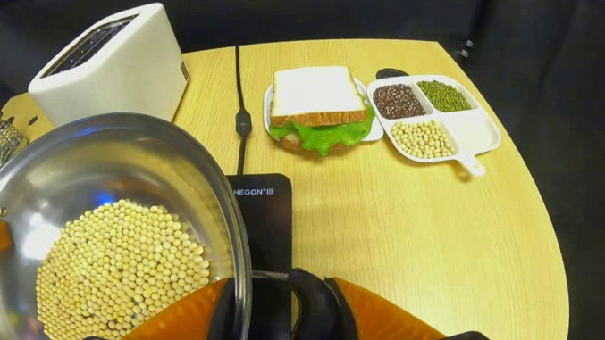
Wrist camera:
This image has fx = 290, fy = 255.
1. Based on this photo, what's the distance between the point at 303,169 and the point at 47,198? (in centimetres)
26.6 cm
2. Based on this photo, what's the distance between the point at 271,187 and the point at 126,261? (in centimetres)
13.6 cm
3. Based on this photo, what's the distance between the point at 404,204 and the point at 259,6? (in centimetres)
55.0 cm
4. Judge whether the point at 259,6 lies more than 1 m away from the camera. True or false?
False
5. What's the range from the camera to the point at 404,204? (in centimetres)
27.1 cm
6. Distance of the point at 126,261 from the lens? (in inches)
6.9 in
